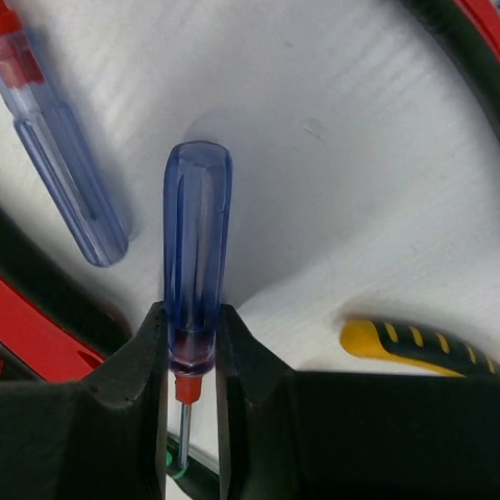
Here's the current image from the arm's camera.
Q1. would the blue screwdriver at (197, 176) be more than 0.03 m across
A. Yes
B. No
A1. B. No

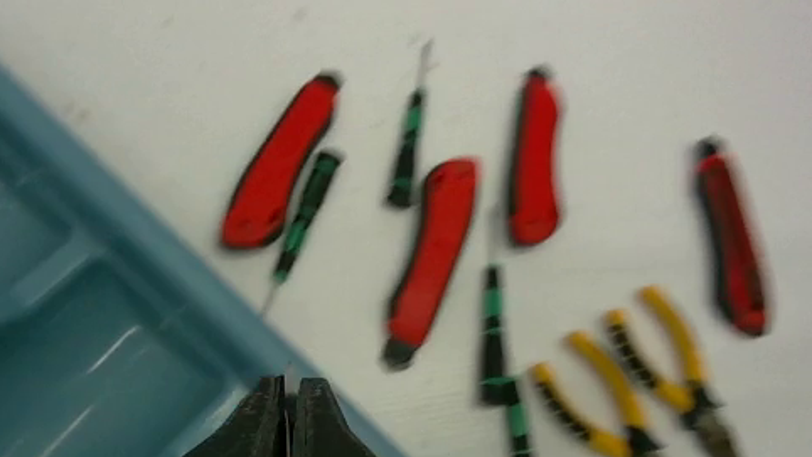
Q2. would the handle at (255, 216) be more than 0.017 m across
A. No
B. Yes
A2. B. Yes

